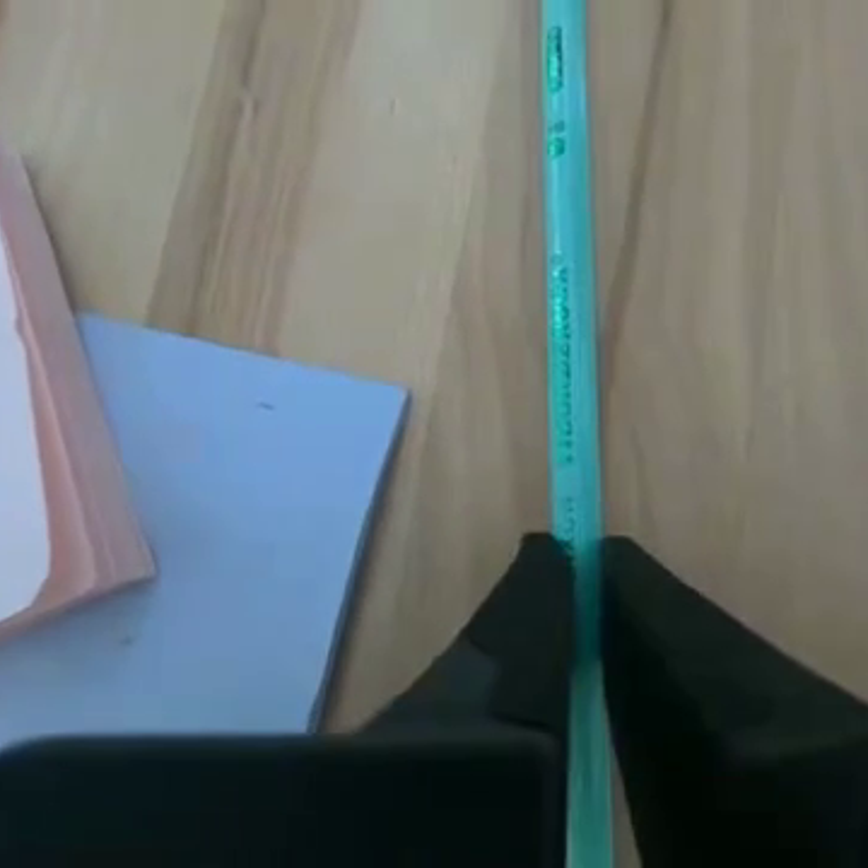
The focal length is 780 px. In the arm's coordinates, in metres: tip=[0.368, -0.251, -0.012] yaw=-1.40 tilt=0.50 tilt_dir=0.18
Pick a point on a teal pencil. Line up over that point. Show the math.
Teal pencil: at (565, 362)
Spot straight below the gripper: (587, 577)
Error right in the picture ≈ -0.003 m
Error up in the picture ≈ 0.030 m
Picture right, in the arm's axes = (cos(yaw), sin(yaw)) = (cos(-1.40), sin(-1.40)) = (0.170, -0.985)
Picture up, in the arm's axes = (-sin(yaw), cos(yaw)) = (0.985, 0.170)
Move = error right * picture right + error up * picture up = -0.003 * (0.170, -0.985) + 0.030 * (0.985, 0.170) = (0.029, 0.008) m
New position = tip + move = (0.368, -0.251) + (0.029, 0.008) = (0.397, -0.243) m
Distance to move = sqrt(0.029^2 + 0.008^2) = 0.030 m
Lined up before moving (within 0.02 m)? 0.030 >= 0.02, so no
